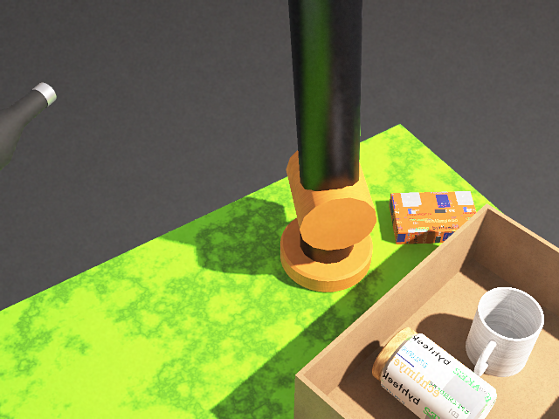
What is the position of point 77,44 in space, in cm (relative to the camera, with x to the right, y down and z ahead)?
(-75.2, -61.3, 282.1)

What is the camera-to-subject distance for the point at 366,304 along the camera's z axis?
3.711ft

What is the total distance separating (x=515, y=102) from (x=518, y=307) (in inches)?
66.75

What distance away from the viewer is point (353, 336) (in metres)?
0.974

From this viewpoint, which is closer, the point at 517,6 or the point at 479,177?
the point at 479,177

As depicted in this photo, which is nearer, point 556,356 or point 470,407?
point 470,407

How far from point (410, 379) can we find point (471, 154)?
1.584 meters

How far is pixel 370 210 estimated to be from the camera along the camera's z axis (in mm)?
1036

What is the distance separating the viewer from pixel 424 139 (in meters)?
2.473

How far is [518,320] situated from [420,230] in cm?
20.8

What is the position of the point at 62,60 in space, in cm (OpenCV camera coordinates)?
(-78.9, -54.1, 275.6)

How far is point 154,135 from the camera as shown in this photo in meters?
2.484

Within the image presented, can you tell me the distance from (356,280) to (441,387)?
0.249m

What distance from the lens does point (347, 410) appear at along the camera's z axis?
1.012 m

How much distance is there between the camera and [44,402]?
102.2cm

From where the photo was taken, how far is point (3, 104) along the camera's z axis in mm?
2591

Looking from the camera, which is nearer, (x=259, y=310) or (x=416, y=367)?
(x=416, y=367)

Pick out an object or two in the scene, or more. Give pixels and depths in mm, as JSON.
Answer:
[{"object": "jar", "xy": [431, 379], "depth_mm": 948}, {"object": "mug", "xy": [508, 322], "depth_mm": 1083}]
